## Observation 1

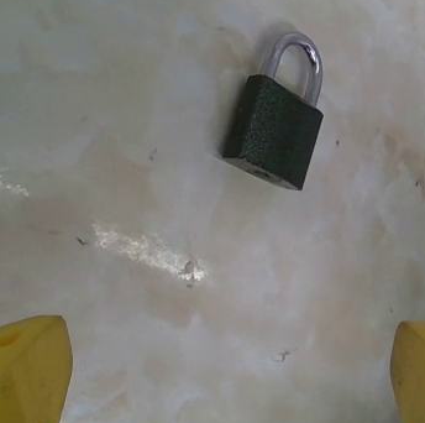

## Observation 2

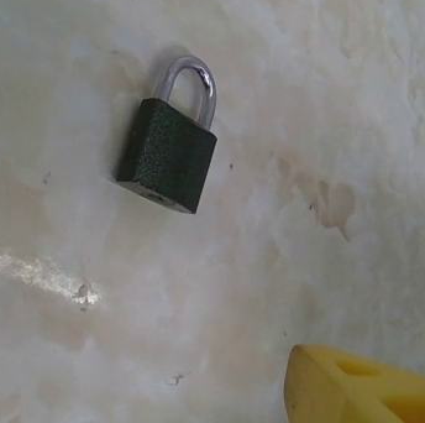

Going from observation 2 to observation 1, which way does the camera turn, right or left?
left
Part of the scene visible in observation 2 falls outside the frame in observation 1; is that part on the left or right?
right
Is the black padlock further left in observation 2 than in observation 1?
yes
